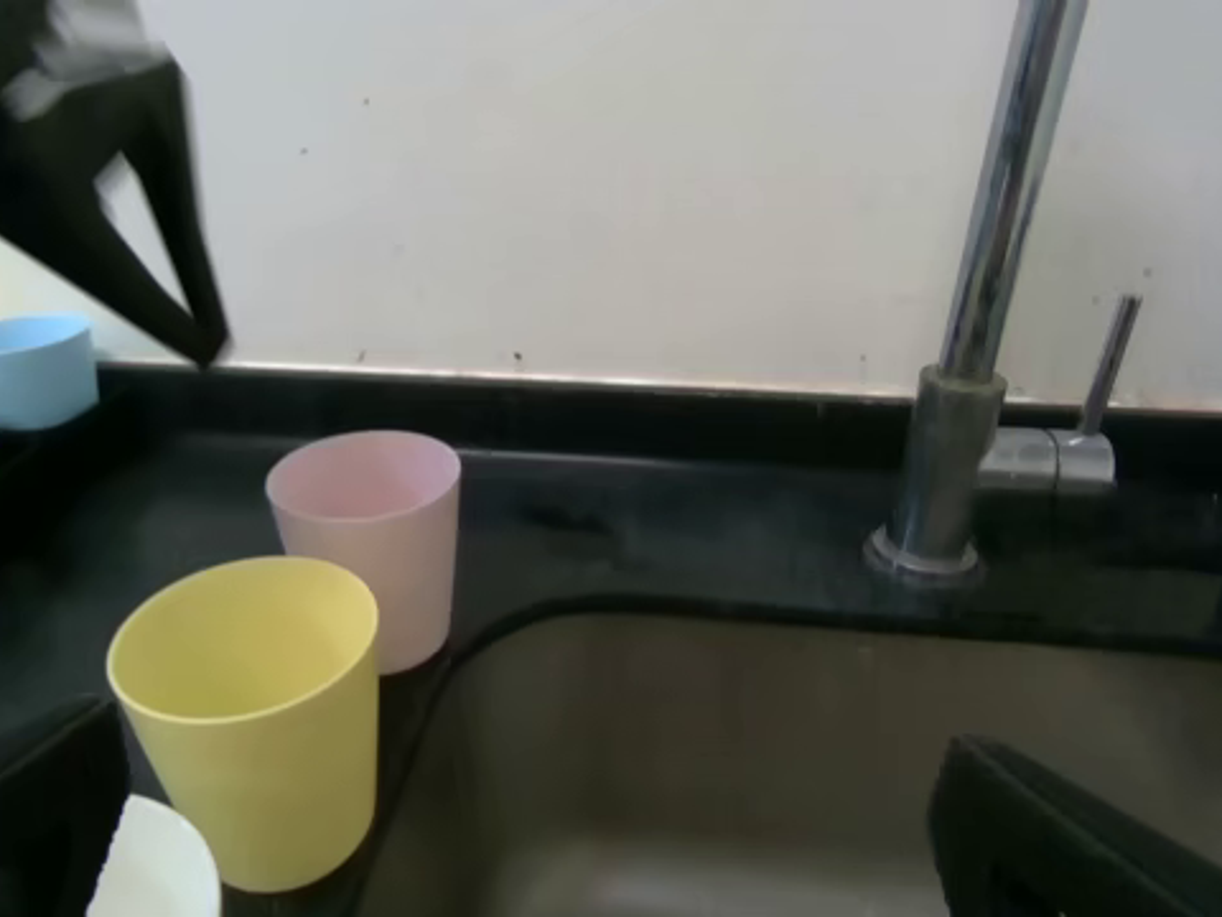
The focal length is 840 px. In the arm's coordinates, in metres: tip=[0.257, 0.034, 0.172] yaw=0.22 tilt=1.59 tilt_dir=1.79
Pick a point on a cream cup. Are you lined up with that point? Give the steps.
Cream cup: at (176, 877)
Spot straight below the gripper: below the picture
Offset right in the picture ≈ -0.076 m
Offset up in the picture ≈ 0.040 m
Picture right, in the arm's axes = (cos(yaw), sin(yaw)) = (cos(0.22), sin(0.22)) = (0.976, 0.218)
Picture up, in the arm's axes = (-sin(yaw), cos(yaw)) = (-0.218, 0.976)
Move = offset right × picture right + offset up × picture up = -0.076 × (0.976, 0.218) + 0.040 × (-0.218, 0.976) = (-0.083, 0.022) m
New position = tip + move = (0.257, 0.034) + (-0.083, 0.022) = (0.174, 0.056) m
Length of the move = √((-0.083)² + 0.022²) = 0.086 m
Lined up (within 0.02 m)? 0.086 ≥ 0.02, so no
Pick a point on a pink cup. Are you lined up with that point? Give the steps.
Pink cup: at (365, 551)
Spot straight below the gripper: below the picture
Offset right in the picture ≈ -0.068 m
Offset up in the picture ≈ 0.188 m
Picture right, in the arm's axes = (cos(yaw), sin(yaw)) = (cos(0.22), sin(0.22)) = (0.976, 0.218)
Picture up, in the arm's axes = (-sin(yaw), cos(yaw)) = (-0.218, 0.976)
Move = offset right × picture right + offset up × picture up = -0.068 × (0.976, 0.218) + 0.188 × (-0.218, 0.976) = (-0.107, 0.169) m
New position = tip + move = (0.257, 0.034) + (-0.107, 0.169) = (0.150, 0.203) m
Length of the move = √((-0.107)² + 0.169²) = 0.200 m
Lined up (within 0.02 m)? 0.200 ≥ 0.02, so no
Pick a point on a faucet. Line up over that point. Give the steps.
Faucet: at (981, 304)
Spot straight below the gripper: below the picture
Offset right in the picture ≈ 0.196 m
Offset up in the picture ≈ 0.292 m
Picture right, in the arm's axes = (cos(yaw), sin(yaw)) = (cos(0.22), sin(0.22)) = (0.976, 0.218)
Picture up, in the arm's axes = (-sin(yaw), cos(yaw)) = (-0.218, 0.976)
Move = offset right × picture right + offset up × picture up = 0.196 × (0.976, 0.218) + 0.292 × (-0.218, 0.976) = (0.128, 0.328) m
New position = tip + move = (0.257, 0.034) + (0.128, 0.328) = (0.385, 0.362) m
Length of the move = √(0.128² + 0.328²) = 0.352 m
Lined up to begin with (within 0.02 m)? 0.352 ≥ 0.02, so no
